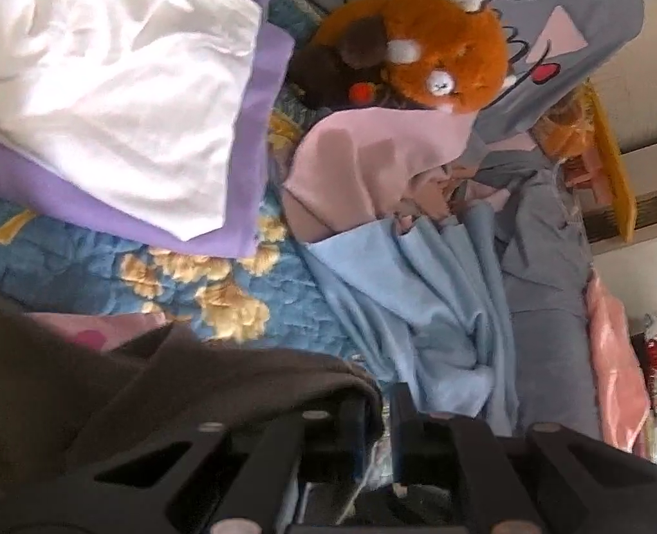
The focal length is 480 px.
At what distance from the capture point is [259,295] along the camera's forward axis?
13.78 inches

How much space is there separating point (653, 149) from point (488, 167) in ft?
2.060

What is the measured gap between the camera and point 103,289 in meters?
0.248

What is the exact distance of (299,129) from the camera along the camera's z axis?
1.444 feet

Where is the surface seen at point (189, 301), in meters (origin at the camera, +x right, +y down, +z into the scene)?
(-0.089, 0.022, 0.296)

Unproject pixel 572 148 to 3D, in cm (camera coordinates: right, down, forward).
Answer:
(38.5, -19.3, 67.6)

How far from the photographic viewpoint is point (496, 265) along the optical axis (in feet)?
2.031

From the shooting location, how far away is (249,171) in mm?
331

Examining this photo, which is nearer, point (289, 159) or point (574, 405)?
point (289, 159)

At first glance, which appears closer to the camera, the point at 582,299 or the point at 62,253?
the point at 62,253

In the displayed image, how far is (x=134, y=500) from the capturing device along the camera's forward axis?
66 millimetres

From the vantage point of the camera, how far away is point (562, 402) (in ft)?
1.822

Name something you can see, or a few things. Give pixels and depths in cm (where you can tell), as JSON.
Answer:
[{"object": "dark grey-brown garment", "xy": [153, 390]}, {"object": "orange plush toy", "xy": [436, 48], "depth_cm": 39.7}, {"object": "folded white garment", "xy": [101, 48], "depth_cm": 21.3}, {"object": "blue floral quilt", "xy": [95, 267], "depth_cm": 24.7}]

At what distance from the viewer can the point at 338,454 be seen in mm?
93

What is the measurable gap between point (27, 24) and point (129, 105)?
0.079 metres

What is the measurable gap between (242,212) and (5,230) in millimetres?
157

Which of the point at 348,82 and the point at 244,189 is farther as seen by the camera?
the point at 348,82

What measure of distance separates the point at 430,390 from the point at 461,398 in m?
0.039
